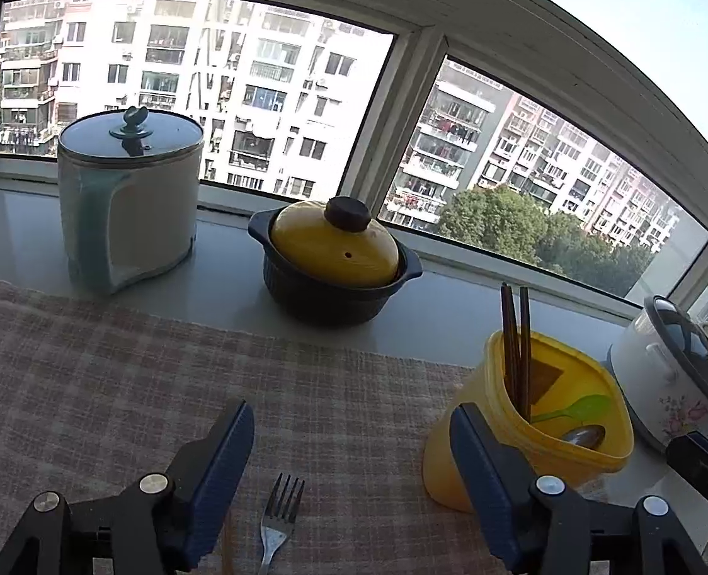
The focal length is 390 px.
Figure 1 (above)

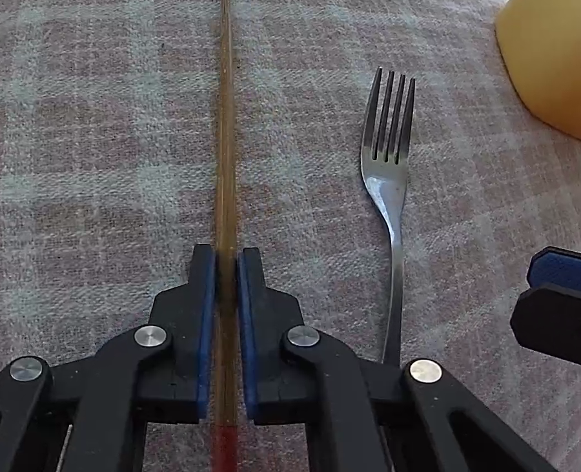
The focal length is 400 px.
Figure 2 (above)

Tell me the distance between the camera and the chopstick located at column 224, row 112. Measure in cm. About 13.8 centimetres
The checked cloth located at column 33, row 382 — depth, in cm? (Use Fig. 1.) About 24.7 centimetres
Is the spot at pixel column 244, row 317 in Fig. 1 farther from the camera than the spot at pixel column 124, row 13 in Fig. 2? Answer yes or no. Yes
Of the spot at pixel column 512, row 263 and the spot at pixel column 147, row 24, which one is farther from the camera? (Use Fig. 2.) The spot at pixel column 512, row 263
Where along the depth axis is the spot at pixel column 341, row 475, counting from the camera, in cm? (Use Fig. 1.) About 29.7 centimetres
